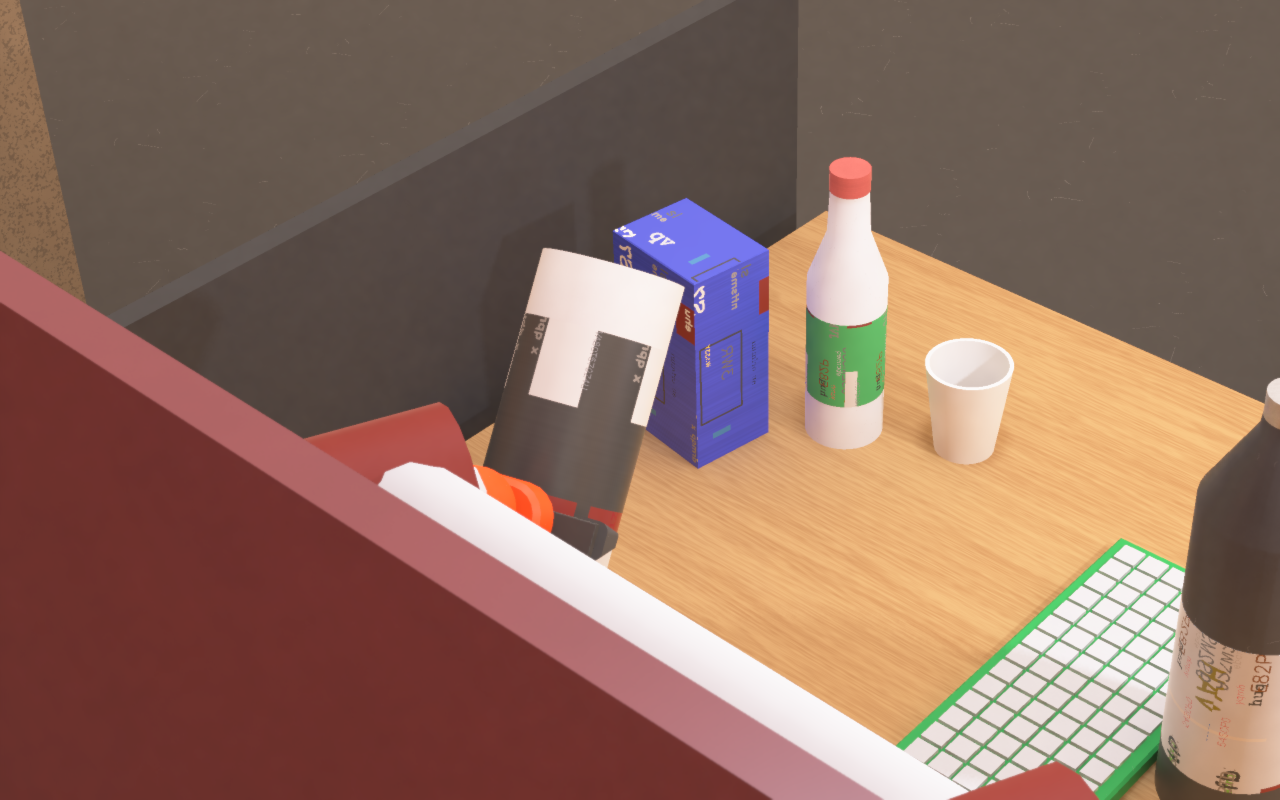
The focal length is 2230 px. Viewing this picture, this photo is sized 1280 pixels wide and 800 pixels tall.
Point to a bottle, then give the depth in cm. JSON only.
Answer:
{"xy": [846, 318], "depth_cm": 162.7}

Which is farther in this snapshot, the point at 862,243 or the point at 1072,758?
the point at 862,243

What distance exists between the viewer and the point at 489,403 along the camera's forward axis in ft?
5.903

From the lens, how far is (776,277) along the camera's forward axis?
189.1 centimetres

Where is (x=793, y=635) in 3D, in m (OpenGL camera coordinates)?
(0.106, -0.162, -1.535)

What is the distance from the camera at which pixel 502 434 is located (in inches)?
51.45

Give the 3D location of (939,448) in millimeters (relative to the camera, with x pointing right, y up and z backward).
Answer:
(227, -37, -1684)

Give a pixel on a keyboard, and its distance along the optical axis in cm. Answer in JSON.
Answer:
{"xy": [1068, 684], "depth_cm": 146.4}

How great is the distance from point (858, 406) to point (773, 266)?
26.3cm

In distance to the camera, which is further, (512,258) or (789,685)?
(512,258)

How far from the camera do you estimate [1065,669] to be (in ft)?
4.854

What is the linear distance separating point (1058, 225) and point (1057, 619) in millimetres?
1666

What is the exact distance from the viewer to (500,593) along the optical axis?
0.681 metres

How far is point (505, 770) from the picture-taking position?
712 mm

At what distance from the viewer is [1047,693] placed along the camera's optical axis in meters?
1.458

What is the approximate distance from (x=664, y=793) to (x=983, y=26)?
10.083 ft

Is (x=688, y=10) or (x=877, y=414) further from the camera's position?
(x=688, y=10)

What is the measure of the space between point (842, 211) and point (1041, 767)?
0.809m

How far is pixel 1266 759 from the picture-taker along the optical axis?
4.375 ft
